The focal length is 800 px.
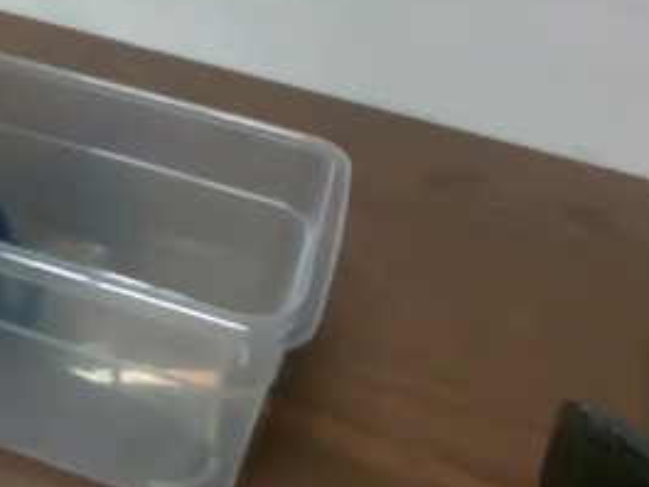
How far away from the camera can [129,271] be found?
36.2 cm

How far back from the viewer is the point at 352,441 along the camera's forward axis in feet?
1.110

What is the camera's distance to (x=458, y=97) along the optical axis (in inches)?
23.92

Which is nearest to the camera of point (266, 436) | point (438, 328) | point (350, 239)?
point (266, 436)

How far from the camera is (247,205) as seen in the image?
341 mm

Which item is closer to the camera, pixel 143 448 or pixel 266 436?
pixel 143 448

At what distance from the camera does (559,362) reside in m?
0.417

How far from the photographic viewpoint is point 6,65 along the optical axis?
12.51 inches

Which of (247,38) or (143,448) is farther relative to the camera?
(247,38)

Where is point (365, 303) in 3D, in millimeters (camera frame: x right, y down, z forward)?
(18, 29, 416)

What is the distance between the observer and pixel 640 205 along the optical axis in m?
0.585

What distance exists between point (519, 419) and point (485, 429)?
0.019m

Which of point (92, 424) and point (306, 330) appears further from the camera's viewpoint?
point (92, 424)

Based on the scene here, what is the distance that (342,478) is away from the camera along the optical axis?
1.054 ft

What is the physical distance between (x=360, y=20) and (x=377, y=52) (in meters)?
0.027

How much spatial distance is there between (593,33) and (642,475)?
529 mm

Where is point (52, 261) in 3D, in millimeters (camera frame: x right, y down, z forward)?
(-78, 6, 222)

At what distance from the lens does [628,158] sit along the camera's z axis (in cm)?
61.7

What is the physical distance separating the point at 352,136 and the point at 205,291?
9.50 inches

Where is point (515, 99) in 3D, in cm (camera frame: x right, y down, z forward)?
(13.1, -10.4, 60.3)

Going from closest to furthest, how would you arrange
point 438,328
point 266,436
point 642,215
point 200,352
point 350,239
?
point 200,352 → point 266,436 → point 438,328 → point 350,239 → point 642,215

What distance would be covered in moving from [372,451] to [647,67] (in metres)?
0.370

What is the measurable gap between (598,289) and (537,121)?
0.170 m
